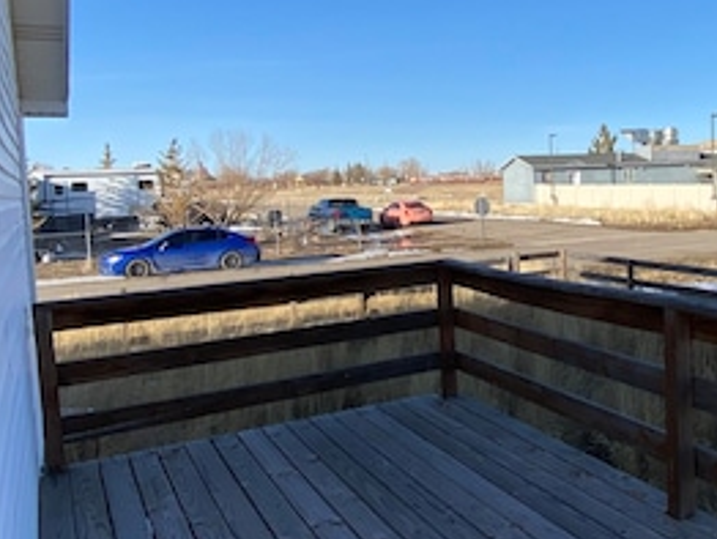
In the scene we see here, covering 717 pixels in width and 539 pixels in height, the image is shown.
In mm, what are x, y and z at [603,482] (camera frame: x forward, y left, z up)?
(3199, -1060, -917)

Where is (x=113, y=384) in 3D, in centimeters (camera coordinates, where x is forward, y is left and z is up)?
(618, 165, -81)

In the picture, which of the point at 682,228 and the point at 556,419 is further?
the point at 682,228

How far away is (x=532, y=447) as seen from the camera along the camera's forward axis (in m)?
3.67

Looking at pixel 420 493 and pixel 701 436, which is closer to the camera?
pixel 420 493

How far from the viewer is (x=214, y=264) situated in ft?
64.6

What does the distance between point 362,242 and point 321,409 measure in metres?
18.5

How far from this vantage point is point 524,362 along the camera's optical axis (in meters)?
5.81

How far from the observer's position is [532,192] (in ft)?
137

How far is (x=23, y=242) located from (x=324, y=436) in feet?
6.23

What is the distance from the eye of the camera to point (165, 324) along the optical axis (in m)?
8.85

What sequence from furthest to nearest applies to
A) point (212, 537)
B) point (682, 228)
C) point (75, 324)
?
1. point (682, 228)
2. point (75, 324)
3. point (212, 537)

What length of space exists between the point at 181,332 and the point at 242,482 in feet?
16.3

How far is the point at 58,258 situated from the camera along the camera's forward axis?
23.6 meters

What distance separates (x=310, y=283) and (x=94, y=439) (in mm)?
1266

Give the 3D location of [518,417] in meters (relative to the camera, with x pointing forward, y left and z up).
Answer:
(4.47, -0.96, -0.86)

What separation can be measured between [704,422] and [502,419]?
4.80 feet

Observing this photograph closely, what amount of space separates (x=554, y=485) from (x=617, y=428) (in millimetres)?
373

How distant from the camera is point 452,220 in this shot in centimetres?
3407

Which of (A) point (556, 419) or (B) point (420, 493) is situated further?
(A) point (556, 419)

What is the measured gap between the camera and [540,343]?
3592 mm

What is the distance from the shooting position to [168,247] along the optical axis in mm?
19208

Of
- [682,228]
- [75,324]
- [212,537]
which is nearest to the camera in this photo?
[212,537]
